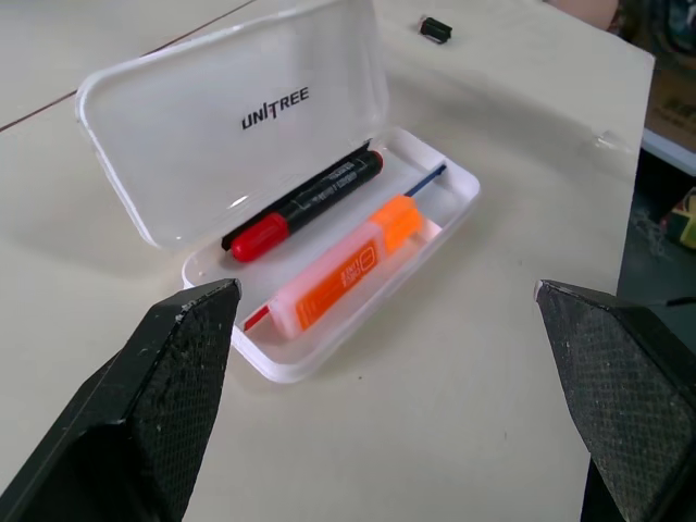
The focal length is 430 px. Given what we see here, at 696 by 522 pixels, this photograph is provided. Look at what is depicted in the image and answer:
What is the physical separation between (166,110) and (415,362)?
0.574ft

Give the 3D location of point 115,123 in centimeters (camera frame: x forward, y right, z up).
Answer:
(17.7, -9.7, 5.8)

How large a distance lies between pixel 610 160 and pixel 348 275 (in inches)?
11.94

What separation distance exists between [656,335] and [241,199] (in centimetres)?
21.2

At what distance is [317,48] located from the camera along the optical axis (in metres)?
0.249

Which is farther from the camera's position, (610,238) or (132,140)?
(610,238)

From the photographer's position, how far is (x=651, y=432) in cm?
6.4

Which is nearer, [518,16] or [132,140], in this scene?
[132,140]

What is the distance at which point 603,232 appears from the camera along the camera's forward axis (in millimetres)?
327

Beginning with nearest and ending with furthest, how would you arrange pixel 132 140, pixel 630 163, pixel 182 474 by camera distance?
pixel 182 474 → pixel 132 140 → pixel 630 163

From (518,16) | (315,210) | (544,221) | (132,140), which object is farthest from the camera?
(518,16)

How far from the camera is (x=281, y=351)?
0.215 metres

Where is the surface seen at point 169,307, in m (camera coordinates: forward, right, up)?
(0.075, -0.031, -0.008)

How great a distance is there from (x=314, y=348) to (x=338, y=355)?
0.52 inches

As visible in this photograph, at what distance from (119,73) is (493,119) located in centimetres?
30.6

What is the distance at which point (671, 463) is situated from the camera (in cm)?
6.1

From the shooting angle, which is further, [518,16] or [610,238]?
[518,16]

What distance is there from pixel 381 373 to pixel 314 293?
5.5cm

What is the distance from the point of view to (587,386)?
81mm

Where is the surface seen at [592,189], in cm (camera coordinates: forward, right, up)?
(35.4, 20.3, 6.1)

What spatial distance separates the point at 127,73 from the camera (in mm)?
173

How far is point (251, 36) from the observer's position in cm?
21.3

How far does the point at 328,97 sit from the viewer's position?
10.63 inches
